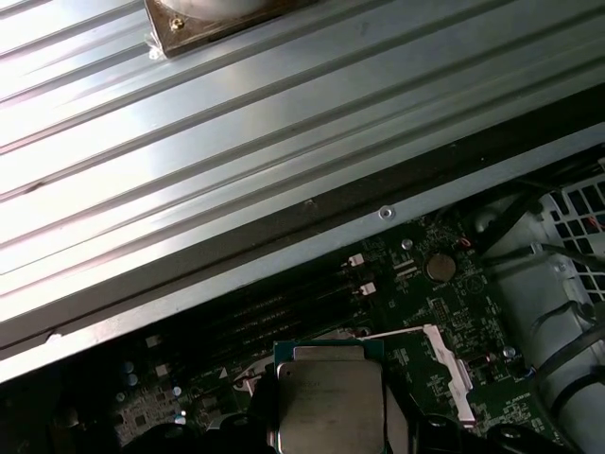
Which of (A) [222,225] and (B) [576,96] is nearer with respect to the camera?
(B) [576,96]

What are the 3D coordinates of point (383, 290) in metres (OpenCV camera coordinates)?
(0.058, 0.041, 0.265)

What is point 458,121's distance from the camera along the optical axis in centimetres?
28.7

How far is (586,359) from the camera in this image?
0.861 feet

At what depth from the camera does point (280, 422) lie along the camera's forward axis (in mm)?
147

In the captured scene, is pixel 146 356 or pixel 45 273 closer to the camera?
pixel 146 356

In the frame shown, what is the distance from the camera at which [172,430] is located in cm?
10.2

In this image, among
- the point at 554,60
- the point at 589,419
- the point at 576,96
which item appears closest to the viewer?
the point at 576,96

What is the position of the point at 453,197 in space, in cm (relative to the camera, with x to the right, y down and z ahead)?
(4.9, -1.1, 12.0)

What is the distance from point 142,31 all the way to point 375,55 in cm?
19.5

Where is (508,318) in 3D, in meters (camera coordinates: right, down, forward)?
(0.145, 0.060, 0.260)

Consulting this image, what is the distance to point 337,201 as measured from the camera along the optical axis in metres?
0.120

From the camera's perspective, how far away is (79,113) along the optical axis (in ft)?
1.005

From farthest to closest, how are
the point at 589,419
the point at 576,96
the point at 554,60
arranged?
the point at 554,60, the point at 589,419, the point at 576,96

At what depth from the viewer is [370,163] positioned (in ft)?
0.945

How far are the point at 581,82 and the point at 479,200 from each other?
0.120 m

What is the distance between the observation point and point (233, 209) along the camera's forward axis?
29.0 centimetres

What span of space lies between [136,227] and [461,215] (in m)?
0.251

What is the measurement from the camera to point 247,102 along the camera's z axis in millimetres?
298

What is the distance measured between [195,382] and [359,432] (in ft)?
0.501

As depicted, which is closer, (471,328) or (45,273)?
(471,328)

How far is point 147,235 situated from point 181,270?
0.191m

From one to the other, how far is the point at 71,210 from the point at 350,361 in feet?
0.855
